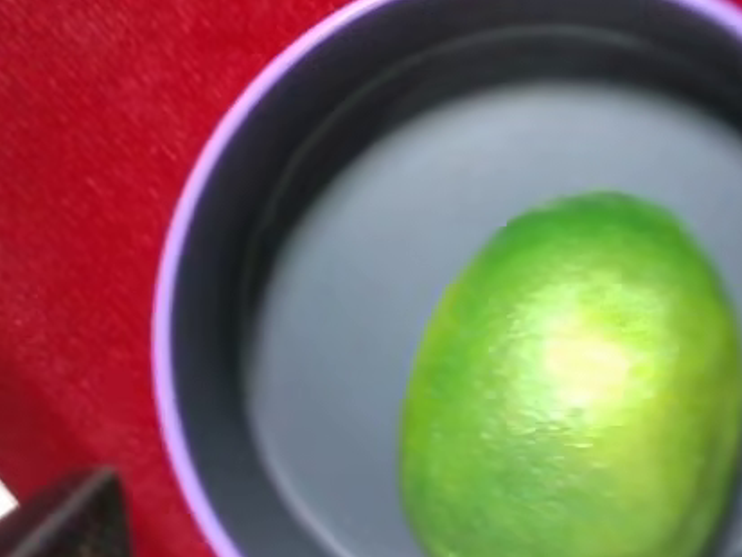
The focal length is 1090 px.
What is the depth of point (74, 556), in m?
0.097
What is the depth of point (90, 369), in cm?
25.7
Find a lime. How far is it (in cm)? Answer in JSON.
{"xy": [570, 406], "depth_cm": 18.5}
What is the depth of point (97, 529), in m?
0.102
